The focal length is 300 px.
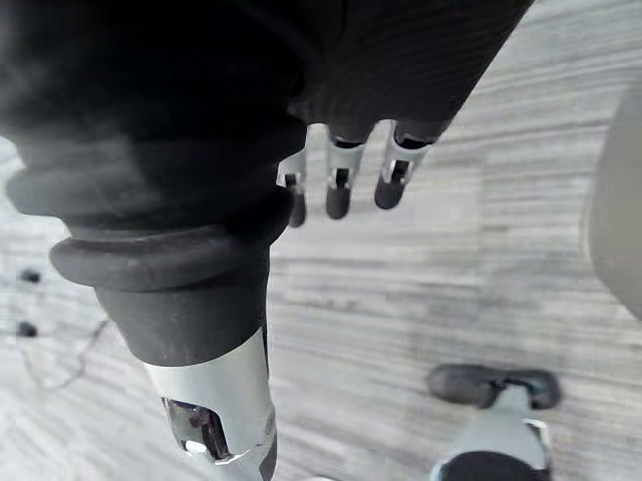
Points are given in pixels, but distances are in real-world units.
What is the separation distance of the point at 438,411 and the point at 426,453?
0.282ft

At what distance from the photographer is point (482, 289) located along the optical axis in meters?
0.54

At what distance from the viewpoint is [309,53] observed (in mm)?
53

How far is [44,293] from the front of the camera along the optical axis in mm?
1439

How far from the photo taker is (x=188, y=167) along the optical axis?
4.6 centimetres

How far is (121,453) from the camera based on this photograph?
108.8 cm

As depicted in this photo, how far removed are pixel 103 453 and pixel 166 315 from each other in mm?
1534

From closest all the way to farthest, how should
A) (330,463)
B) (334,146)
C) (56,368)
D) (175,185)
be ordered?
(175,185) < (334,146) < (330,463) < (56,368)

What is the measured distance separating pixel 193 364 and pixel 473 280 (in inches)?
22.55

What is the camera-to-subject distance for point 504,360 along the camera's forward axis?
0.52 meters

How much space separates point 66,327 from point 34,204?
1.66 m

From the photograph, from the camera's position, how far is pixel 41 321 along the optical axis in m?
1.45

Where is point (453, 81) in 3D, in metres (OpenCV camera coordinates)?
(0.031, -0.038, 0.067)

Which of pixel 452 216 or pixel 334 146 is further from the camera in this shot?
pixel 452 216

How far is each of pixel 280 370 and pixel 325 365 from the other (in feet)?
0.42

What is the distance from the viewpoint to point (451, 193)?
570 mm

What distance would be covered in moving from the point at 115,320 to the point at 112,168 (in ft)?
0.12

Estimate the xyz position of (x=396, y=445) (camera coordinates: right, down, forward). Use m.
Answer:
(0.166, 0.379, 0.599)

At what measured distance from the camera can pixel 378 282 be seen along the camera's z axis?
0.63m

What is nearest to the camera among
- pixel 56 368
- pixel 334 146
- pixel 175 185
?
pixel 175 185

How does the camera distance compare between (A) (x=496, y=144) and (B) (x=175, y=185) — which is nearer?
(B) (x=175, y=185)

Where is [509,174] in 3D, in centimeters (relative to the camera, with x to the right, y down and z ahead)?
(34.1, -13.6, 52.7)

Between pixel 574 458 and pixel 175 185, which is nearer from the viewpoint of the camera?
pixel 175 185
